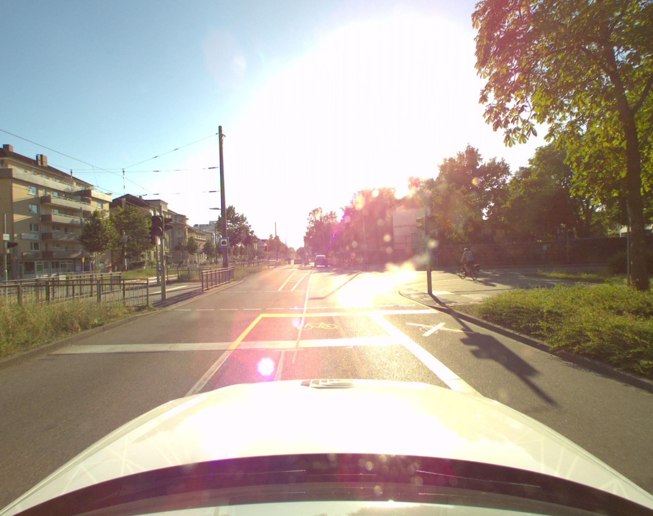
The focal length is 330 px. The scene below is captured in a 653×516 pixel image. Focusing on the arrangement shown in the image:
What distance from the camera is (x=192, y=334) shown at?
672 cm

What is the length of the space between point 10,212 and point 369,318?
5763cm

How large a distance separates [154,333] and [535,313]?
295 inches

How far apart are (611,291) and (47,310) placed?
40.7 feet

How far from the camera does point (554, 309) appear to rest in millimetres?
6128

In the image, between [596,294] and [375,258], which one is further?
[375,258]

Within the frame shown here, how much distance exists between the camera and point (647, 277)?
707 cm

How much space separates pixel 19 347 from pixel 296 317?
5.37 m

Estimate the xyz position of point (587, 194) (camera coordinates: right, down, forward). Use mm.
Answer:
(6008, -1440, 7569)

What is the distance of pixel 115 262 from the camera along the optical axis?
71.3m

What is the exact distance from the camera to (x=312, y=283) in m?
19.0

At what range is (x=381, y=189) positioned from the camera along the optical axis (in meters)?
72.5

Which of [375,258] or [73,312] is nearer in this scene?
[73,312]

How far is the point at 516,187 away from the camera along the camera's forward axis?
5711 cm

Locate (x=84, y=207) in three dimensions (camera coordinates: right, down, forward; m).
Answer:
(-42.37, -8.79, 57.03)

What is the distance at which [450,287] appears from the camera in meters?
14.9

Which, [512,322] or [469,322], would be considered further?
[469,322]

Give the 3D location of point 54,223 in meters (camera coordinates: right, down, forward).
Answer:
(-43.05, -5.41, 51.47)

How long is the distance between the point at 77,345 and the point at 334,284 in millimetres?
13136

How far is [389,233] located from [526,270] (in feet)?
146

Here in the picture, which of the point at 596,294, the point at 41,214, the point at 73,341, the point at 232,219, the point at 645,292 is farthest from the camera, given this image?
the point at 41,214

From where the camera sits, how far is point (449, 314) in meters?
8.47

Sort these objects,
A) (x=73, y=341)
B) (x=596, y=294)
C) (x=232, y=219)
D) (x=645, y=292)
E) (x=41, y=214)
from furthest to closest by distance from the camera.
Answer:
1. (x=41, y=214)
2. (x=232, y=219)
3. (x=596, y=294)
4. (x=645, y=292)
5. (x=73, y=341)
